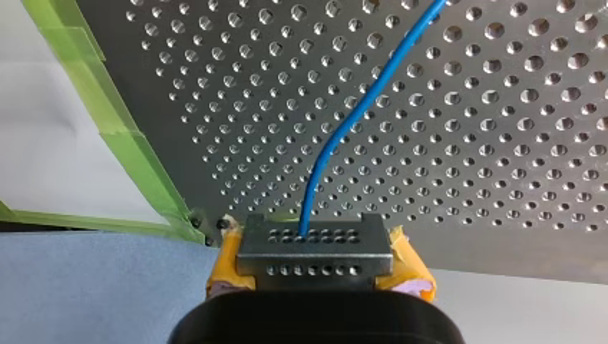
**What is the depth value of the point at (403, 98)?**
26.2 cm or so.

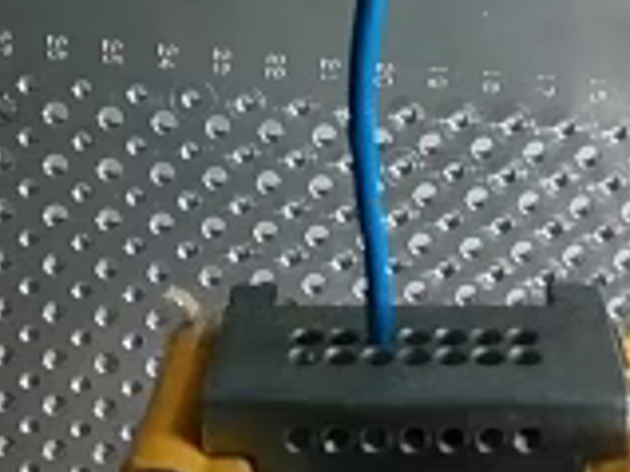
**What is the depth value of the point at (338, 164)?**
44.9 cm or so.

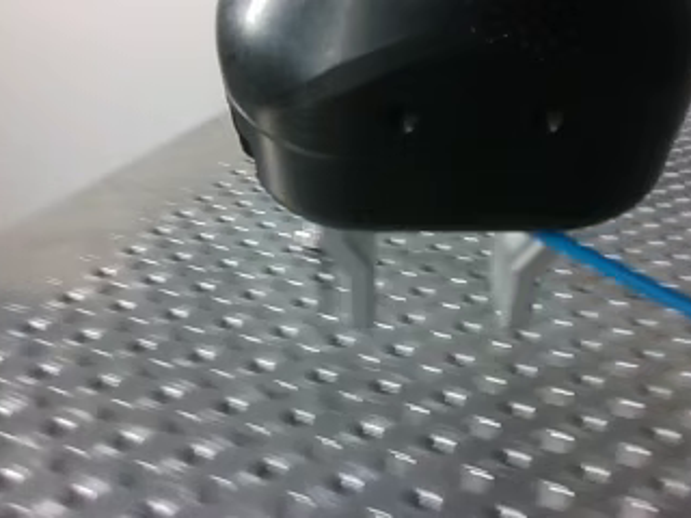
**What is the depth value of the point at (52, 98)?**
141.2 cm or so.

